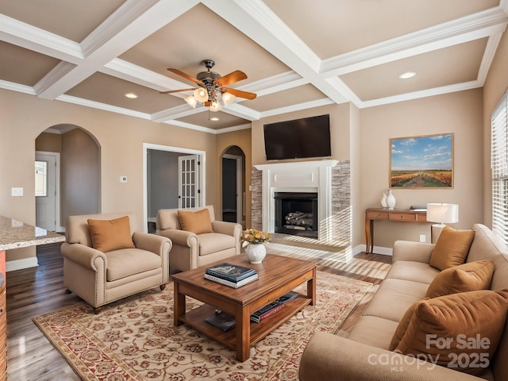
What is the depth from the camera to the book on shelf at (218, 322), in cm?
226.2
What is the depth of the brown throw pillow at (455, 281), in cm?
137.5
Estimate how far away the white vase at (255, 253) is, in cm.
273.9
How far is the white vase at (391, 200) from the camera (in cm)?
461.3
